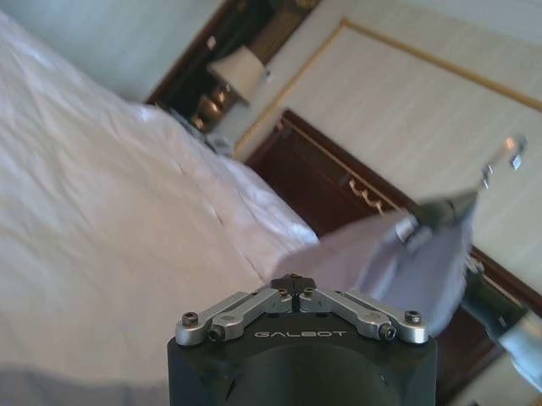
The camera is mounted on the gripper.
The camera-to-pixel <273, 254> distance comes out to 1.0 m.
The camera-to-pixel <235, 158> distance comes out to 2.7 m.
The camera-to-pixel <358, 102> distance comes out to 2.3 m.
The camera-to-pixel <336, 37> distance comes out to 2.6 m.
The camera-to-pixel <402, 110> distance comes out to 2.1 m.
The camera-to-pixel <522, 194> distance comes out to 1.7 m.
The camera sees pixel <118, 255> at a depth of 0.6 m.
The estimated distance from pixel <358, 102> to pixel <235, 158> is 1.0 m.
